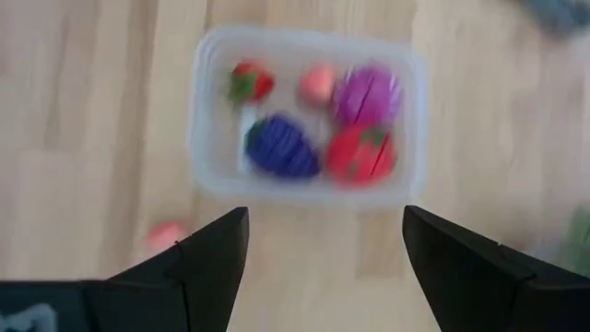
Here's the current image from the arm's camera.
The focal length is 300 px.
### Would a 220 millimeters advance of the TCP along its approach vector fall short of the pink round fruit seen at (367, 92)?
No.

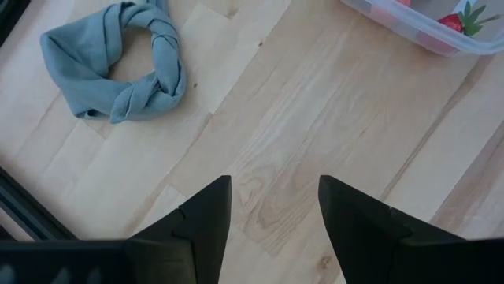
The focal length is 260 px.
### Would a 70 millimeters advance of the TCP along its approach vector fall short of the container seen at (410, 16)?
Yes.

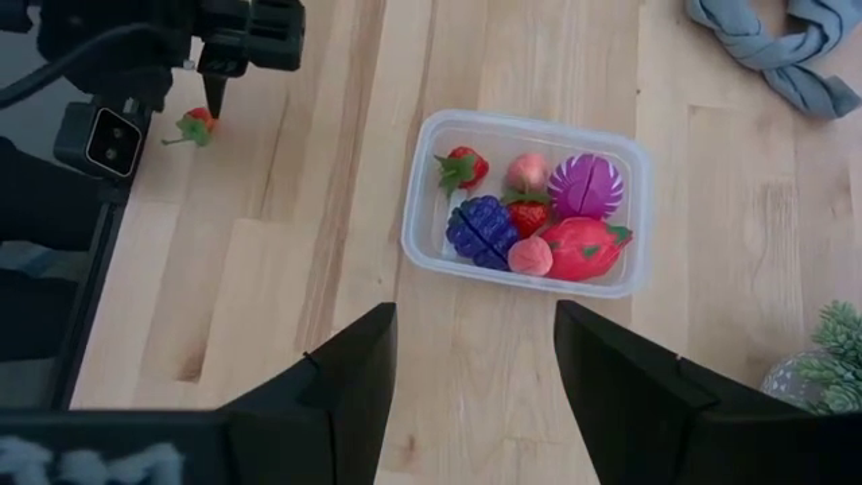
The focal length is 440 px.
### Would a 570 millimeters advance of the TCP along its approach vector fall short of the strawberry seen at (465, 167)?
No.

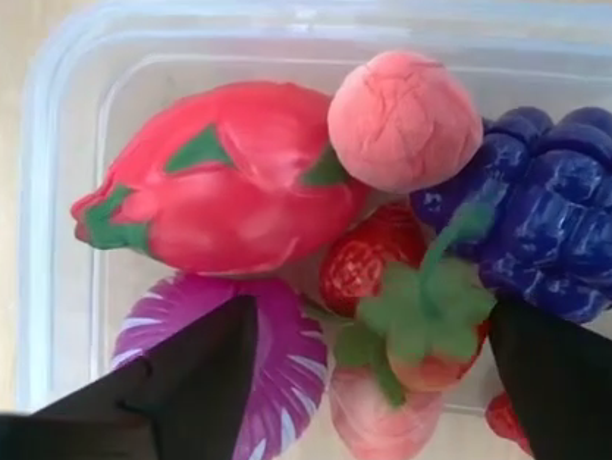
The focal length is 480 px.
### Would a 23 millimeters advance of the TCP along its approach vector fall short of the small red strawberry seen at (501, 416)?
No.

